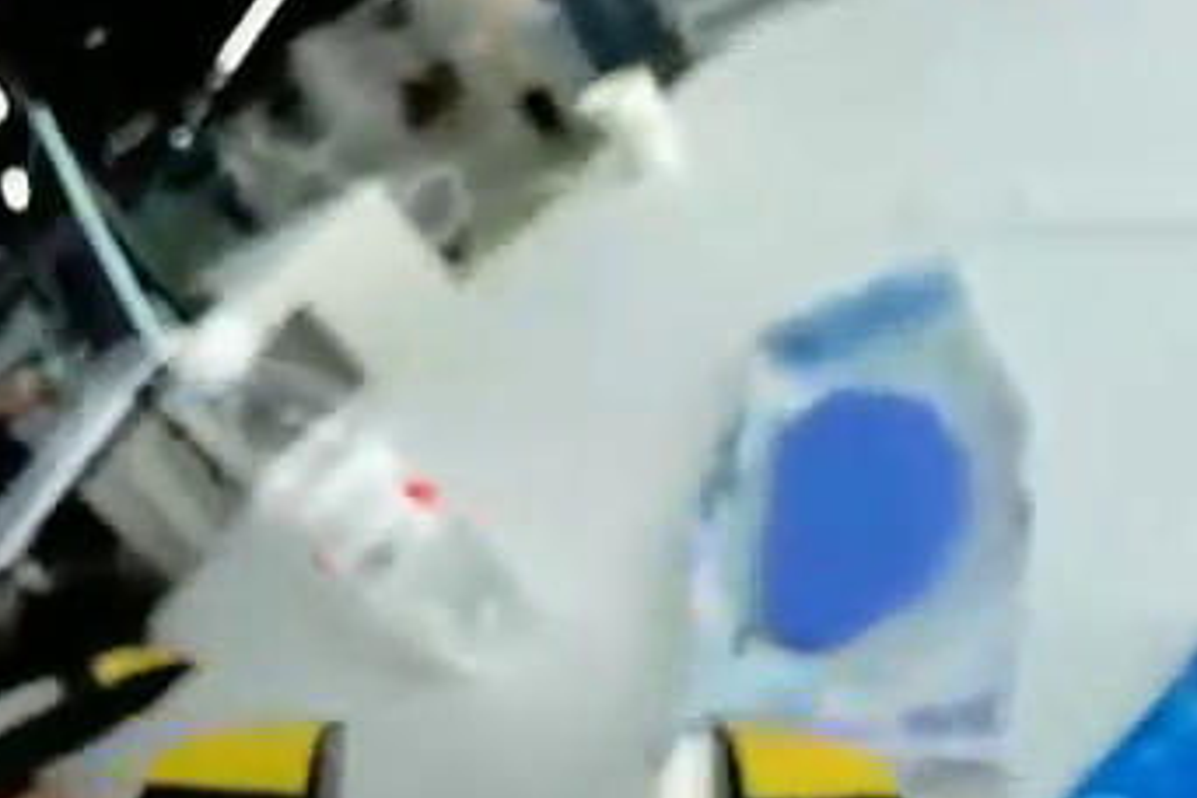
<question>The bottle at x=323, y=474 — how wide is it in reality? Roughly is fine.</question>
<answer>Around 5 centimeters</answer>
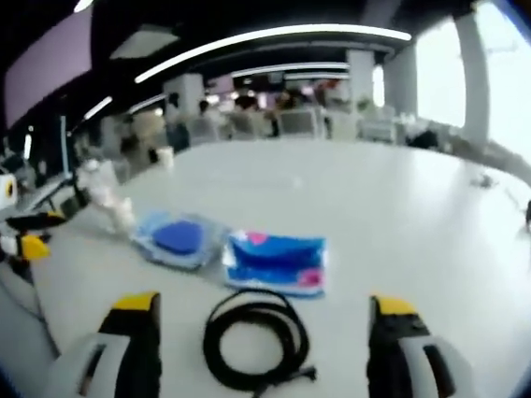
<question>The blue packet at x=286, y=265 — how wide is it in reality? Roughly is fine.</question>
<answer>Around 13 centimeters</answer>
